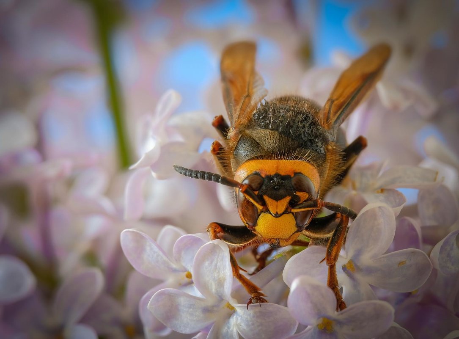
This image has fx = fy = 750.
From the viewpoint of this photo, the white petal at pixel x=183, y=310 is 6.1 cm away.
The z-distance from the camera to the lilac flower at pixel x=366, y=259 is 6.1 cm.
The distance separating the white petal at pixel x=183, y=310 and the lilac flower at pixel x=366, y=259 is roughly 1.5 cm.
